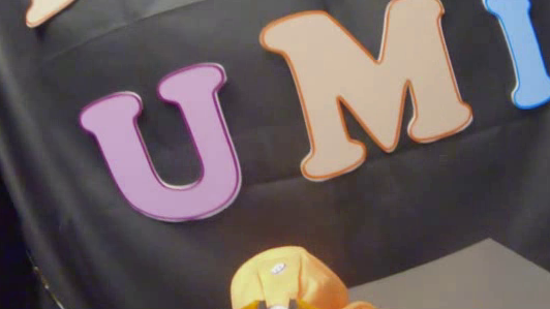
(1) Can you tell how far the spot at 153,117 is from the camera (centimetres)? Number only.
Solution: 56.1
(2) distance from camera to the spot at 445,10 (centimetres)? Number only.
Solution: 49.9
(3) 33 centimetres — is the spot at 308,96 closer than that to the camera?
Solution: no
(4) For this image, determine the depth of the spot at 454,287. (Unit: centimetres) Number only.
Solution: 32.1
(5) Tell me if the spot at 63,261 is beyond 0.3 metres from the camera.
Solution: yes
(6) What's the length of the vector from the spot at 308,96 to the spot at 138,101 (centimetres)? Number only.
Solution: 29.1
